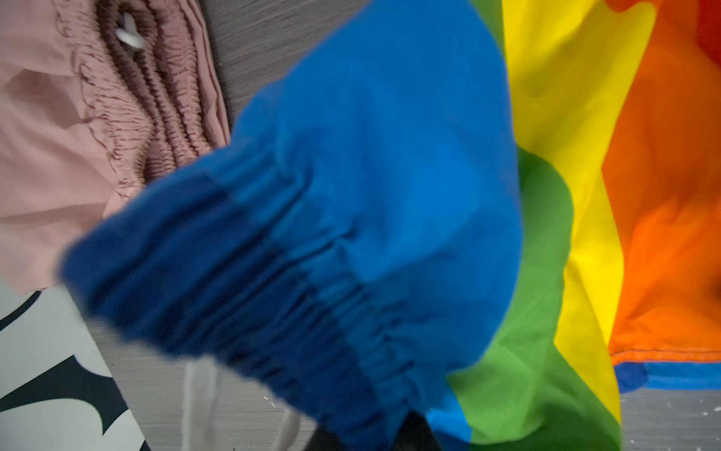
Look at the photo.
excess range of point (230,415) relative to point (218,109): 9 cm
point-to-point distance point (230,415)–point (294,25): 37 cm
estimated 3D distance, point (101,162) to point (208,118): 8 cm
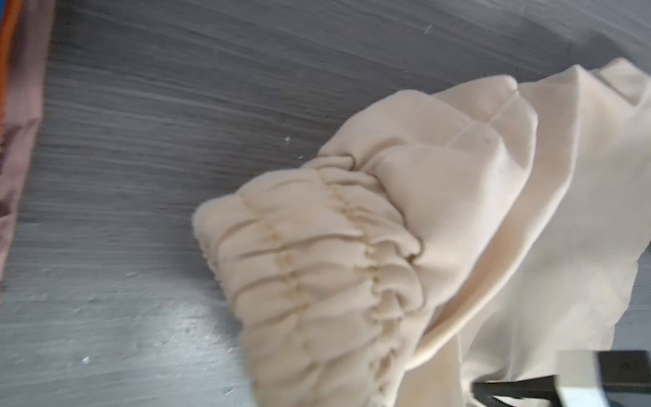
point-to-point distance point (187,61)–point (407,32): 13 cm
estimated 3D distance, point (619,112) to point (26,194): 41 cm
